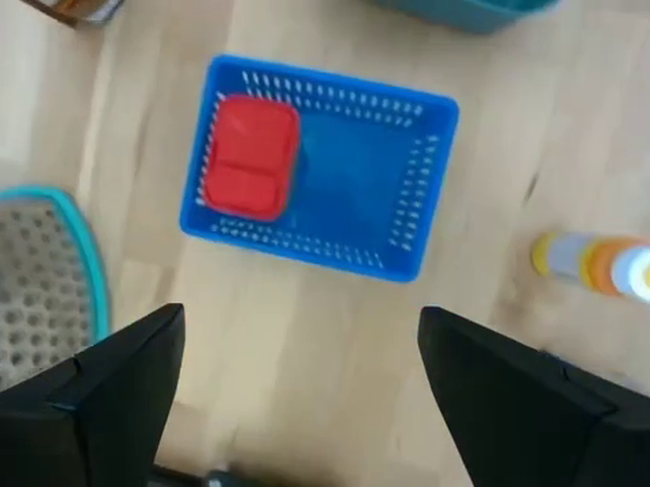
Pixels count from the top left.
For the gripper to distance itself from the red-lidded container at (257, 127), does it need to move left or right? Right
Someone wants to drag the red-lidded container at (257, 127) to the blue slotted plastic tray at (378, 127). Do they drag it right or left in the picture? Right
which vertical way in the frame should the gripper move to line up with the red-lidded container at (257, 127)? Up
